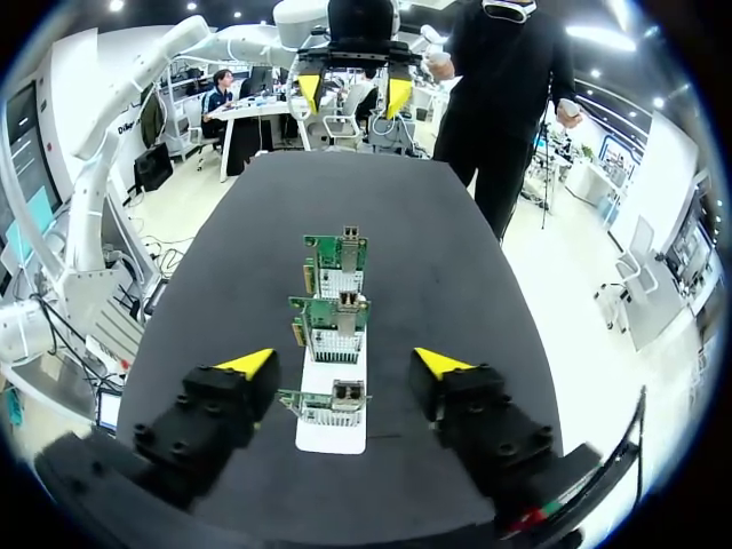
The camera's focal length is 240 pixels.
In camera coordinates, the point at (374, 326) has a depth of 0.334 meters.
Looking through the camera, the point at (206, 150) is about 2.925 meters away.
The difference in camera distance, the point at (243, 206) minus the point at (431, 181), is -0.106 meters.
